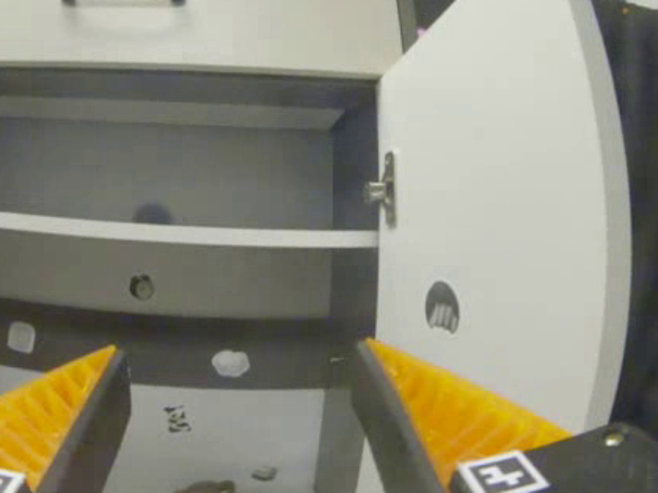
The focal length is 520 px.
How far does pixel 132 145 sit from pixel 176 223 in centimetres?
13.6

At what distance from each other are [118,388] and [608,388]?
6.93 inches

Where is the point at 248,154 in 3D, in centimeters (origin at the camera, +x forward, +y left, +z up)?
(66.2, 10.7, 13.9)

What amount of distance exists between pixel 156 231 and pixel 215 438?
422mm

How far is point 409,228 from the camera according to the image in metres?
0.373

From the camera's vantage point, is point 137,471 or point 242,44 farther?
point 137,471

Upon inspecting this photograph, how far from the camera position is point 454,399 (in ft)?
0.422

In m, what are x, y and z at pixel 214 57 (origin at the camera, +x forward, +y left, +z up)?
(0.379, 0.092, 0.175)

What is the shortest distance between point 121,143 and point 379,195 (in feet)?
1.301

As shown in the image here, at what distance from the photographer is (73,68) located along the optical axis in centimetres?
35.7

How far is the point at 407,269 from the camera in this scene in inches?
14.64

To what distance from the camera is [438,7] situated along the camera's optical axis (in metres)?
0.777

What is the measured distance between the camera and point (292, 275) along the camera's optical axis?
0.684 metres

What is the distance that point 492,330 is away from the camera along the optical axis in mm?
253

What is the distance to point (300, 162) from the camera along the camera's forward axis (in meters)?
0.678

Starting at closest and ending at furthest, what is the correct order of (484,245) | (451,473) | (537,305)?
1. (451,473)
2. (537,305)
3. (484,245)

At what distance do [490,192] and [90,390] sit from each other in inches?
8.49

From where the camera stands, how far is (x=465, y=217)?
287 mm

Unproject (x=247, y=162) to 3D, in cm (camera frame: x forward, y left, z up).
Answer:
(66.2, 10.9, 12.7)

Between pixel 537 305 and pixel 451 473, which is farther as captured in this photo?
pixel 537 305

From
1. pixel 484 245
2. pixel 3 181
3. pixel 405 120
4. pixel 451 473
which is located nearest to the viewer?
pixel 451 473

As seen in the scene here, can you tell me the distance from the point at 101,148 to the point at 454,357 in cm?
54.7

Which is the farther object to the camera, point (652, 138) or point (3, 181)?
point (652, 138)
